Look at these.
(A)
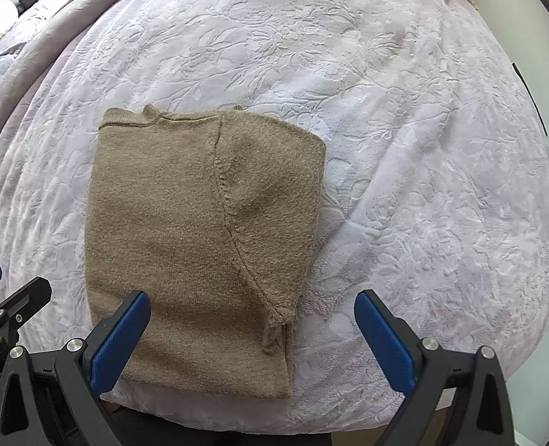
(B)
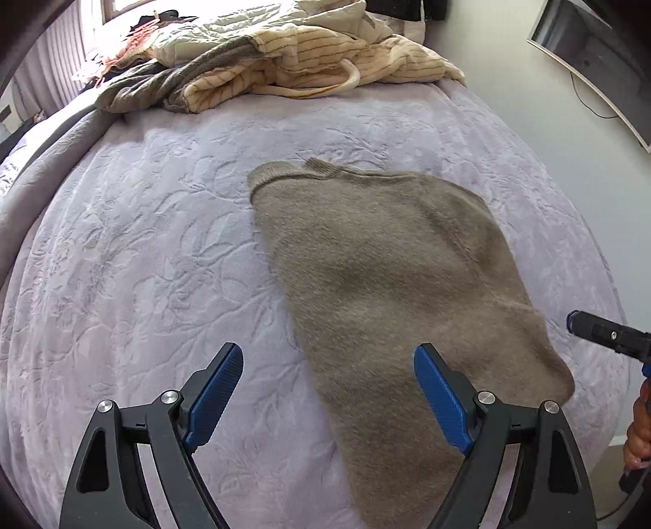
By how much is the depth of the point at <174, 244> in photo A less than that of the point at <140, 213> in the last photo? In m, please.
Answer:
0.029 m.
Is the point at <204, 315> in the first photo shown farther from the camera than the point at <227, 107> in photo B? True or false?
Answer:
False.
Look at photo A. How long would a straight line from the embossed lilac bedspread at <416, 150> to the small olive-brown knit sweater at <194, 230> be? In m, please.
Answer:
0.253 m.
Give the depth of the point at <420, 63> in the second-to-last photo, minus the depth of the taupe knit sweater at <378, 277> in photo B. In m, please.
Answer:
0.069 m.
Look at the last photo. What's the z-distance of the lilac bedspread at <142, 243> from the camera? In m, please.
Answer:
0.205 m.
